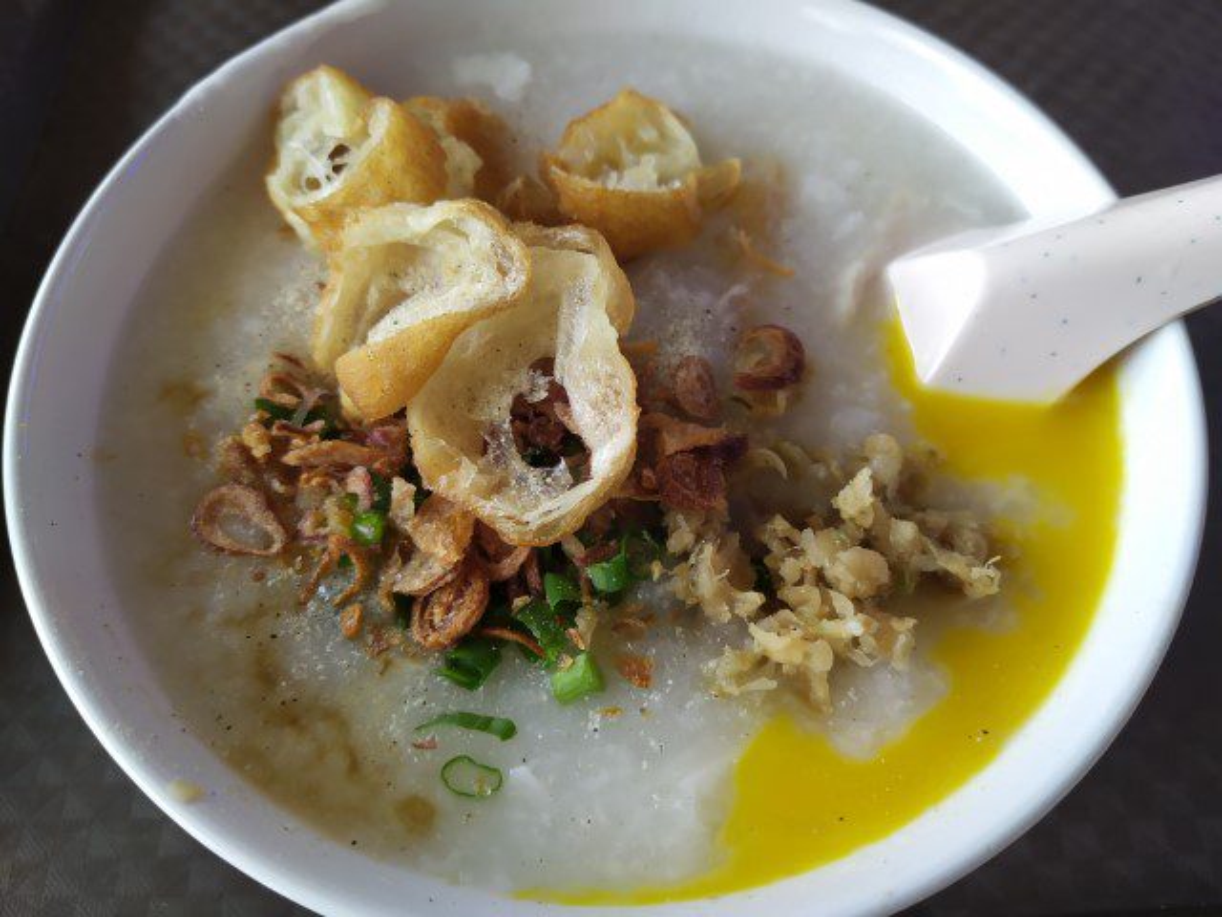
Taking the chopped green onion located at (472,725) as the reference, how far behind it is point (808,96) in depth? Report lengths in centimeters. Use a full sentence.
Along the optical axis, point (808,96) lies beyond the chopped green onion located at (472,725) by 4.5 cm.
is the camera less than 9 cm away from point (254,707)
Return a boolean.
False
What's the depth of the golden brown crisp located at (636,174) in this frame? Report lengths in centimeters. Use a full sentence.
From the lens, the golden brown crisp located at (636,174) is about 23.5 cm away.
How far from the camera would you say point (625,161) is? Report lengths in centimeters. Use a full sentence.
From where the picture was taken, point (625,161) is about 23.9 cm away.
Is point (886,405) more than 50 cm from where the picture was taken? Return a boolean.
False
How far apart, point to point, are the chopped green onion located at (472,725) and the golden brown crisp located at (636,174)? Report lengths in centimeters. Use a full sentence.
A straight line from the chopped green onion located at (472,725) to the golden brown crisp located at (636,174) would be 8.5 cm long.
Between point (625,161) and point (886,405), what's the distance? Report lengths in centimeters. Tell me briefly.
Point (625,161) and point (886,405) are 5.4 cm apart.
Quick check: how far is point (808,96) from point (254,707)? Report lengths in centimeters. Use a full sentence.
A straight line from point (808,96) to point (254,707) would be 12.8 cm long.
